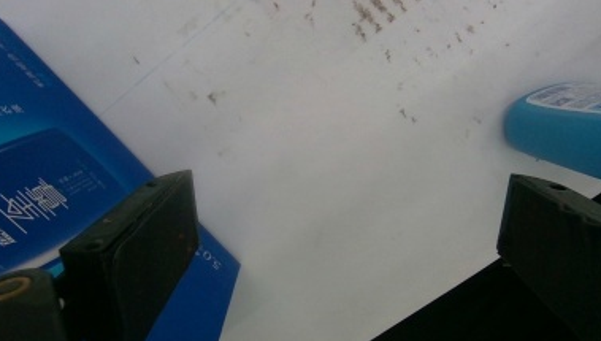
A string stretched from point <176, 149> to point <148, 40> would measure 0.082m.
Given point <371, 195> and point <148, 40>, the farther one from the lens is point <371, 195>.
The Euclidean distance from point <378, 175> to point <371, 195> measures 0.018m.
From where the picture was taken, point <343, 105> is about 0.264m away.
Looking through the camera, point <176, 149> is about 0.271m away.
Relative to the camera, point <373, 140> sits at a depth of 0.273m.
Along the camera's viewing axis, point <363, 221> is 0.292m out.
Point <378, 175> has a depth from the camera of 0.281m.
